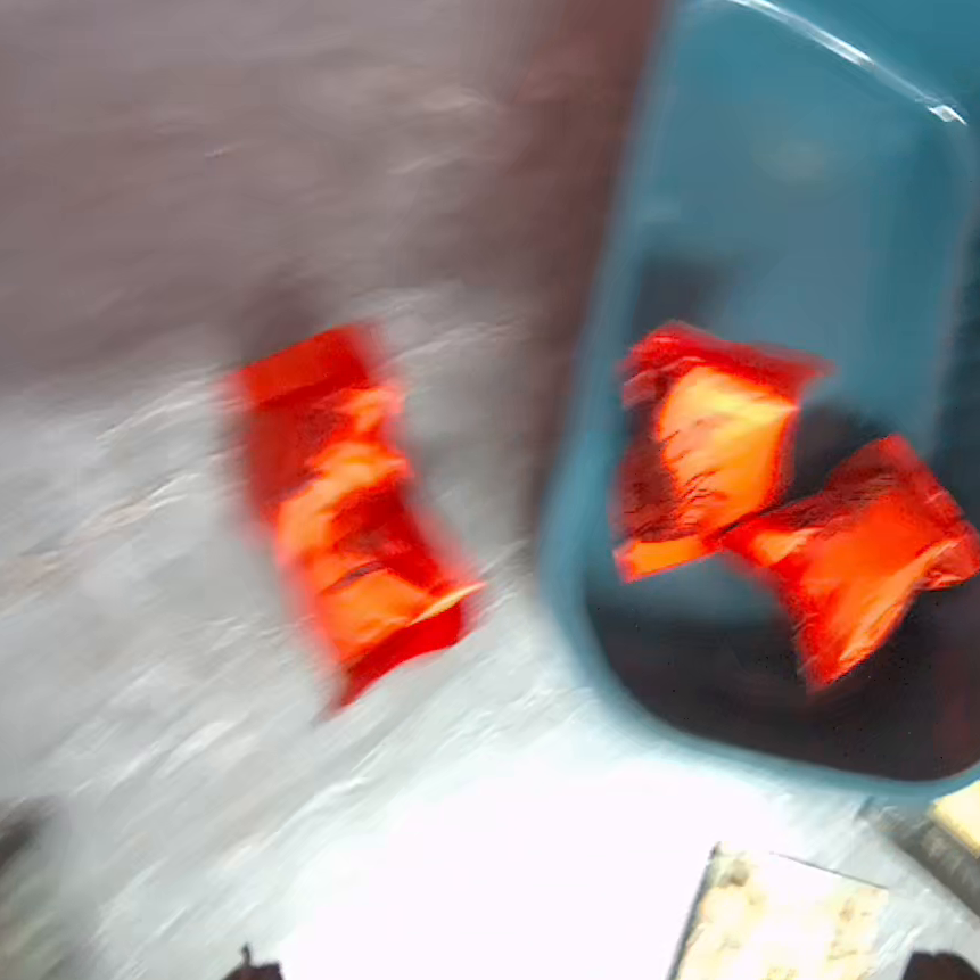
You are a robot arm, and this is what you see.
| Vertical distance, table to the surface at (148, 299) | 0.0 cm |
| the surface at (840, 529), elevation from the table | 4.3 cm |
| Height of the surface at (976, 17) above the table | 3.7 cm |
